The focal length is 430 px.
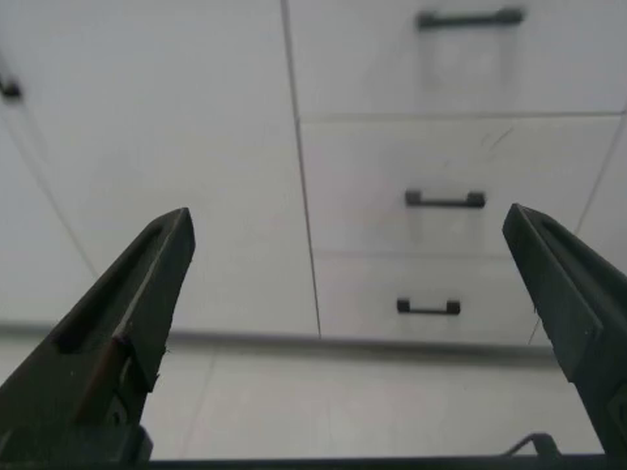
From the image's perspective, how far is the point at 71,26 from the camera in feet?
1.598

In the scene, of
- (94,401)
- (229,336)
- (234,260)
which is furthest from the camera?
(229,336)

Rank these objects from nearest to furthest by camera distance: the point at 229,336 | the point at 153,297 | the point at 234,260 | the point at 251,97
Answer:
the point at 153,297 → the point at 251,97 → the point at 234,260 → the point at 229,336

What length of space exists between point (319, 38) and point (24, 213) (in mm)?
543

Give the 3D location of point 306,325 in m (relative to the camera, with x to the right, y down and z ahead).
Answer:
(-0.015, 0.166, 0.778)

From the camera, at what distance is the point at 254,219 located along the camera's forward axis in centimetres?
64.4

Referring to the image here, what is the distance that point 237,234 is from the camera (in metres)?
0.665

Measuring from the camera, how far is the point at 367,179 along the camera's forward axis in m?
0.579

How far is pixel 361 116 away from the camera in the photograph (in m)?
0.525

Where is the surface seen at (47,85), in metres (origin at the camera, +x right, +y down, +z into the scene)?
(-0.333, -0.187, 0.535)

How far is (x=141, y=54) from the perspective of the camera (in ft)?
1.643

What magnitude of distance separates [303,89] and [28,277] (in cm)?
63.1

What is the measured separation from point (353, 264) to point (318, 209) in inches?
4.52

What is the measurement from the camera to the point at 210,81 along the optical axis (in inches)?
20.24

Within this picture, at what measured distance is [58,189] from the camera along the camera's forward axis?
64.1 cm

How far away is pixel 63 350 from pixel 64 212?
68.8 cm

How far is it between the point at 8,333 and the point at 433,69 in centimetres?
102.0

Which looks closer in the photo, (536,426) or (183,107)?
(183,107)

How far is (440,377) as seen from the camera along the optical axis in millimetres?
842

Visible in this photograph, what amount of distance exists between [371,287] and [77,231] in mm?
487

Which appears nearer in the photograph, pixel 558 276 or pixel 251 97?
pixel 558 276

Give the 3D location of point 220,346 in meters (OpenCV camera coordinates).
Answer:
(-0.200, 0.238, 0.905)
